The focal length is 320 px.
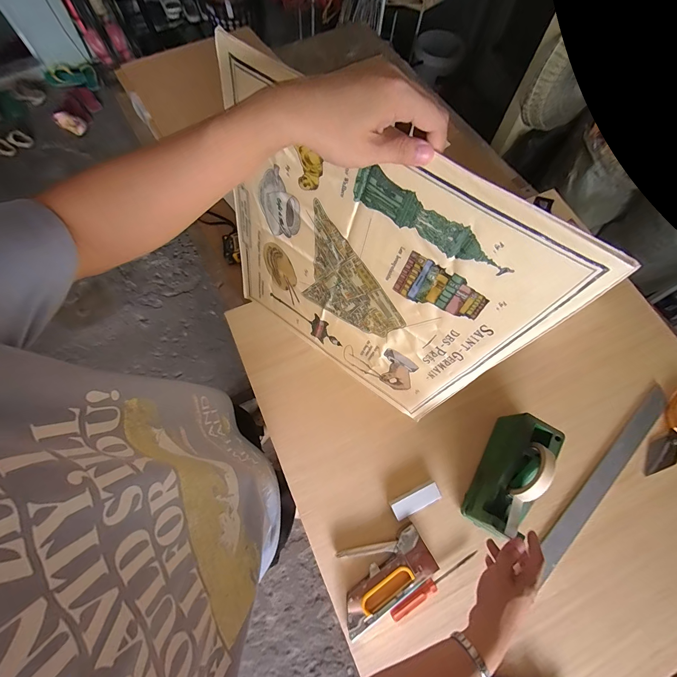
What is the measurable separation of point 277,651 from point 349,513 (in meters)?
1.015

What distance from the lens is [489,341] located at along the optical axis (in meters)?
0.386

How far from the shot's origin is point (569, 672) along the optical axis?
0.511 m

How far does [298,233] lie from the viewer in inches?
17.99

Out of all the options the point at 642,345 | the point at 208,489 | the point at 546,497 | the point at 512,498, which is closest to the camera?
the point at 208,489

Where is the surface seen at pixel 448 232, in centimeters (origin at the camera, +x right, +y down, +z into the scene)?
(11.2, -10.7, 32.0)

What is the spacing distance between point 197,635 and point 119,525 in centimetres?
12.1

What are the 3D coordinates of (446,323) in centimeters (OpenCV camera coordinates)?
(14.0, -1.9, 40.7)

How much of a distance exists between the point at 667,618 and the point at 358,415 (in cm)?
63.0

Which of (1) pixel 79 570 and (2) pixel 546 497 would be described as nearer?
(1) pixel 79 570

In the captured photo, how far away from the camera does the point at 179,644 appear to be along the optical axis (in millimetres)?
242

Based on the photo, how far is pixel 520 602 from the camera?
15.56 inches

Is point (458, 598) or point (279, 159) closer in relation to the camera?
point (279, 159)

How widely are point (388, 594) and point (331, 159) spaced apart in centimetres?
63.4

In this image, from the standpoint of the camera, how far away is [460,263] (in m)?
0.336

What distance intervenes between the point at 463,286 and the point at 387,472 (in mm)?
394

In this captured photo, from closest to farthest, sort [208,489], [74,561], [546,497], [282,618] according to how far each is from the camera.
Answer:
[74,561] → [208,489] → [546,497] → [282,618]

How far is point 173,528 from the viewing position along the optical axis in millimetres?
291

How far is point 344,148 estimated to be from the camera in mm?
260

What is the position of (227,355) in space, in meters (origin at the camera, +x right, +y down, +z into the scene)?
(-0.520, 0.079, 1.474)

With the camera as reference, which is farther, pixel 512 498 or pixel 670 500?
pixel 670 500

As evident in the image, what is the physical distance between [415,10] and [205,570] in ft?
8.634

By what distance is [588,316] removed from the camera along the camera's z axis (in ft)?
2.360
